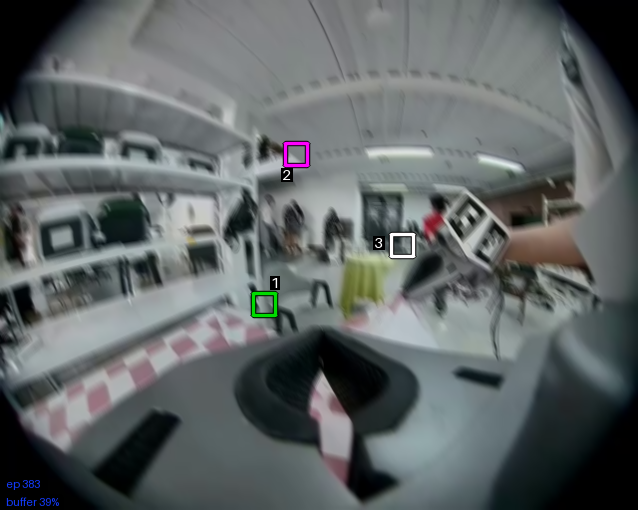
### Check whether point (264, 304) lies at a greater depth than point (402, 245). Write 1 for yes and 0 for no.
0

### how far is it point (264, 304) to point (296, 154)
~2.91 m

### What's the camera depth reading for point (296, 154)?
Estimated at 2.78 m.

